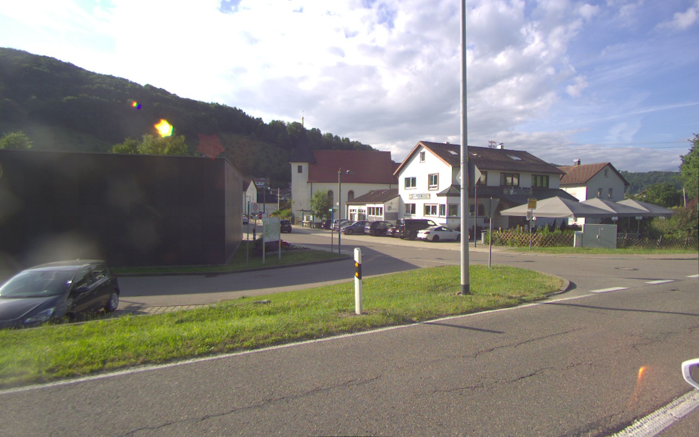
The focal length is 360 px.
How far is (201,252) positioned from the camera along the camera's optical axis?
19546mm

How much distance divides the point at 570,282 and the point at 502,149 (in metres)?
38.7

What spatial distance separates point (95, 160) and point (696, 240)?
36.7m

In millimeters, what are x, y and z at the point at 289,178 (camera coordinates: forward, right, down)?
(70210, -12167, -8041)

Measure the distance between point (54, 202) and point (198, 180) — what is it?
22.2ft

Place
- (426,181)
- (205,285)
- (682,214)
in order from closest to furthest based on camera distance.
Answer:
(205,285) → (682,214) → (426,181)

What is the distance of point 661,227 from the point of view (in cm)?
2714

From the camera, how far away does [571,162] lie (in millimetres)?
53713

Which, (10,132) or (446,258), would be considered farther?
(10,132)

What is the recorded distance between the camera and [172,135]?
55.6 metres

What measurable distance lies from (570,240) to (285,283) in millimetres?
20871

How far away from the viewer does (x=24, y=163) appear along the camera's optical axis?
57.1 feet

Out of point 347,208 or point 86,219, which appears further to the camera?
point 347,208

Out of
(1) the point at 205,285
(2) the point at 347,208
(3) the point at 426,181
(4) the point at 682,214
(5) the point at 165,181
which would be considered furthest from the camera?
(2) the point at 347,208

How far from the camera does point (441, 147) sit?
39625mm

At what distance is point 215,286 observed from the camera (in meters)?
13.2

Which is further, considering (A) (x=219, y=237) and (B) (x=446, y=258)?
(A) (x=219, y=237)

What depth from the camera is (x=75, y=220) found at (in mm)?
18064

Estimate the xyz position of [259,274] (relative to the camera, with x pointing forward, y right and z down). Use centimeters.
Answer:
(1564, -407, 224)

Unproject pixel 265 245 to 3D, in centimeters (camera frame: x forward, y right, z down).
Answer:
(2230, -539, 147)

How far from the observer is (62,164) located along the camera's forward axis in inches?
700

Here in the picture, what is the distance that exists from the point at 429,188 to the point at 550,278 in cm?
2997

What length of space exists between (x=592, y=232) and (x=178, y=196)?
84.2 feet
